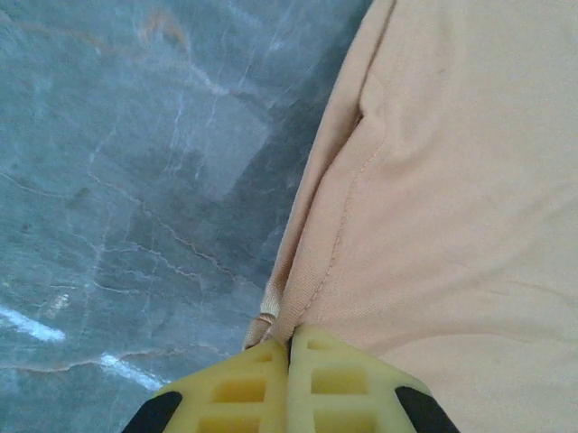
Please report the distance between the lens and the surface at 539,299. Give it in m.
0.204 meters
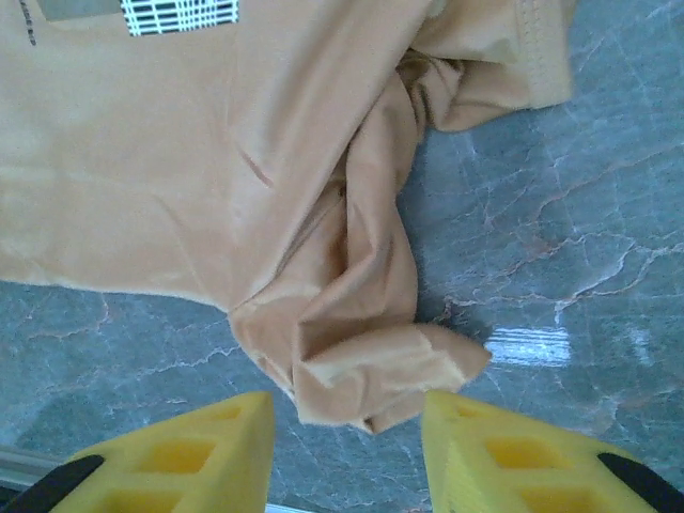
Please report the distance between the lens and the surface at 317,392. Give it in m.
0.182 meters
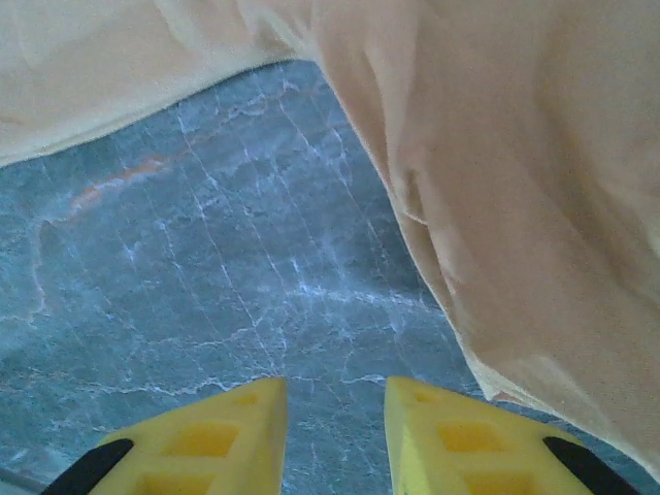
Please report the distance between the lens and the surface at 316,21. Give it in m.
0.097 meters
